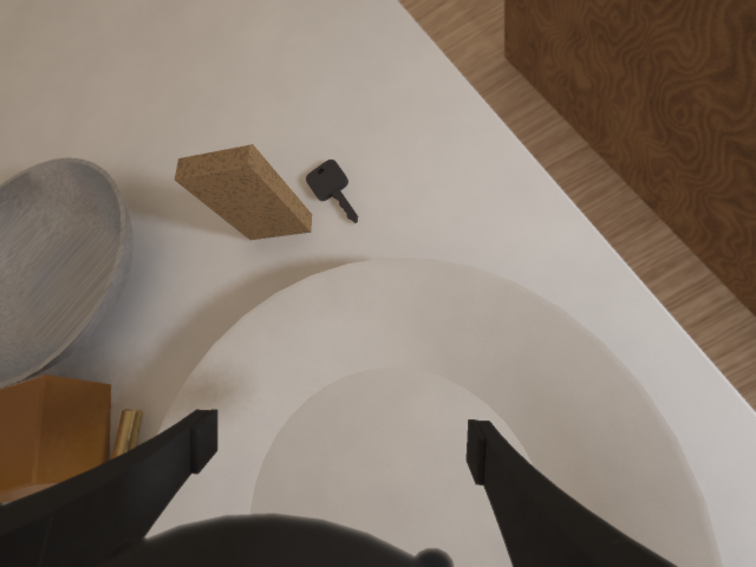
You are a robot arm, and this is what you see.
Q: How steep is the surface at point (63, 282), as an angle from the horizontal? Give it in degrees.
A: 0
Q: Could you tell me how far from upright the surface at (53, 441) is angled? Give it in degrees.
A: 0
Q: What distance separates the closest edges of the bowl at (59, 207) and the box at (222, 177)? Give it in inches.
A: 2.2
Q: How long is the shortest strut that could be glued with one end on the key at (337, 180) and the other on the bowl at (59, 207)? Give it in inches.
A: 4.1
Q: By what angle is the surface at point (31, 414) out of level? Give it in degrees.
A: 1
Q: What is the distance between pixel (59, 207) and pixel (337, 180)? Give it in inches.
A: 7.9
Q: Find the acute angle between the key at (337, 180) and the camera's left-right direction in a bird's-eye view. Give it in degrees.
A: 59
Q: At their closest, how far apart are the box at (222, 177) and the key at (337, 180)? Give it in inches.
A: 0.4
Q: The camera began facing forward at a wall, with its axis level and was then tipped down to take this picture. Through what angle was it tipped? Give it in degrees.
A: 65
